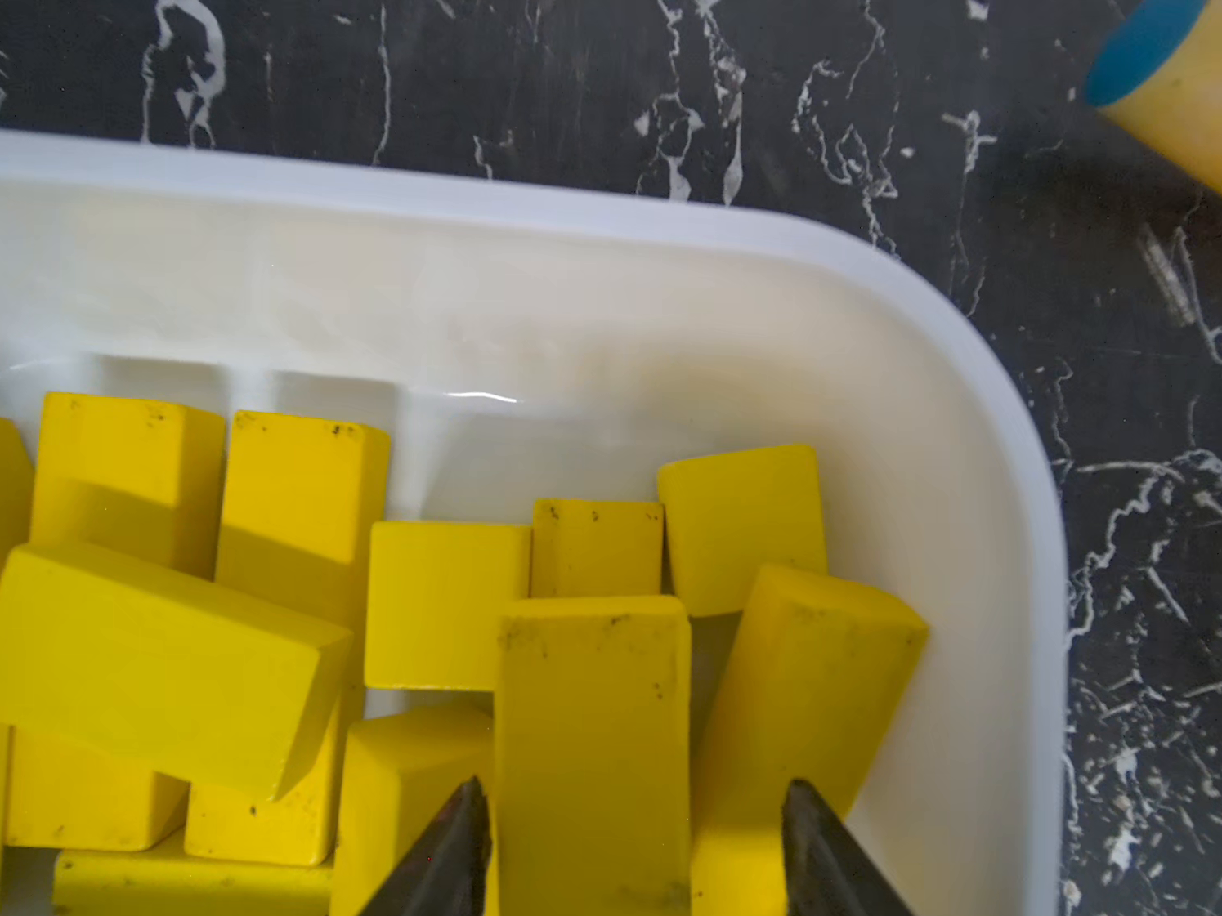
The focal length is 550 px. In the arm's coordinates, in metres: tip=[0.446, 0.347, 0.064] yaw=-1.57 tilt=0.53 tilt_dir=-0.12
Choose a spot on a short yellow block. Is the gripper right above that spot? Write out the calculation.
Short yellow block: at (593, 682)
Where the gripper would land: (642, 811)
Gap right in the picture ≈ -0.008 m
Gap up in the picture ≈ 0.023 m
Picture right, in the arm's axes = (cos(yaw), sin(yaw)) = (cos(-1.57), sin(-1.57)) = (0.001, -1.000)
Picture up, in the arm's axes = (-sin(yaw), cos(yaw)) = (1.000, 0.001)
Move = gap right * picture right + gap up * picture up = -0.008 * (0.001, -1.000) + 0.023 * (1.000, 0.001) = (0.023, 0.008) m
Target = tip + move = (0.446, 0.347) + (0.023, 0.008) = (0.469, 0.355) m
Length of the move = sqrt(0.023^2 + 0.008^2) = 0.024 m
Lined up (within 0.02 m)? 0.024 >= 0.02, so no
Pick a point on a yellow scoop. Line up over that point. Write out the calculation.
Yellow scoop: at (1182, 79)
Where the gripper would land: (642, 811)
Gap right in the picture ≈ 0.122 m
Gap up in the picture ≈ 0.141 m
Picture right, in the arm's axes = (cos(yaw), sin(yaw)) = (cos(-1.57), sin(-1.57)) = (0.001, -1.000)
Picture up, in the arm's axes = (-sin(yaw), cos(yaw)) = (1.000, 0.001)
Move = gap right * picture right + gap up * picture up = 0.122 * (0.001, -1.000) + 0.141 * (1.000, 0.001) = (0.141, -0.122) m
Target = tip + move = (0.446, 0.347) + (0.141, -0.122) = (0.587, 0.225) m
Length of the move = sqrt(0.141^2 + (-0.122)^2) = 0.186 m
Lined up to begin with (within 0.02 m)? 0.186 >= 0.02, so no
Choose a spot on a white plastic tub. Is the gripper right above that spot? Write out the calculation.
White plastic tub: at (566, 338)
Where the gripper would land: (642, 811)
Gap right in the picture ≈ -0.015 m
Gap up in the picture ≈ 0.081 m
Picture right, in the arm's axes = (cos(yaw), sin(yaw)) = (cos(-1.57), sin(-1.57)) = (0.001, -1.000)
Picture up, in the arm's axes = (-sin(yaw), cos(yaw)) = (1.000, 0.001)
Move = gap right * picture right + gap up * picture up = -0.015 * (0.001, -1.000) + 0.081 * (1.000, 0.001) = (0.081, 0.015) m
Target = tip + move = (0.446, 0.347) + (0.081, 0.015) = (0.527, 0.362) m
Length of the move = sqrt(0.081^2 + 0.015^2) = 0.082 m
Lined up (within 0.02 m)? 0.082 >= 0.02, so no
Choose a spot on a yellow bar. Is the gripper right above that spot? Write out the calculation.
Yellow bar: at (305, 467)
Where the gripper would land: (642, 811)
Gap right in the picture ≈ -0.072 m
Gap up in the picture ≈ 0.058 m
Picture right, in the arm's axes = (cos(yaw), sin(yaw)) = (cos(-1.57), sin(-1.57)) = (0.001, -1.000)
Picture up, in the arm's axes = (-sin(yaw), cos(yaw)) = (1.000, 0.001)
Move = gap right * picture right + gap up * picture up = -0.072 * (0.001, -1.000) + 0.058 * (1.000, 0.001) = (0.058, 0.072) m
Target = tip + move = (0.446, 0.347) + (0.058, 0.072) = (0.504, 0.419) m
Length of the move = sqrt(0.058^2 + 0.072^2) = 0.092 m
Lined up (within 0.02 m)? 0.092 >= 0.02, so no
